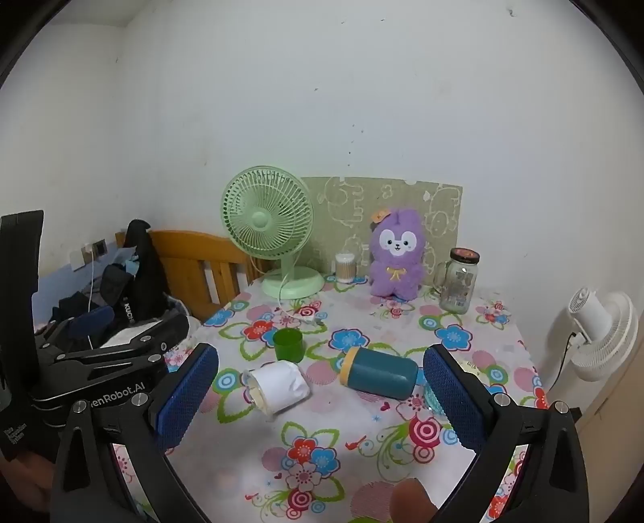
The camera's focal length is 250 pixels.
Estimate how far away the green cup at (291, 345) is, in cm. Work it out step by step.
Actual size ≈ 5.0 cm
Edge pixels: (274, 348), (303, 343)
Size in the image = √((303 − 274)² + (348 − 343)²) = 29 px
Distance = focal length × actual size / size in the image = 250 × 5.0 / 29 = 43.1 cm
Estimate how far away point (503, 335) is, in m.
0.426
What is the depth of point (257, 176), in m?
0.481
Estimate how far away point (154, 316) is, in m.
0.873
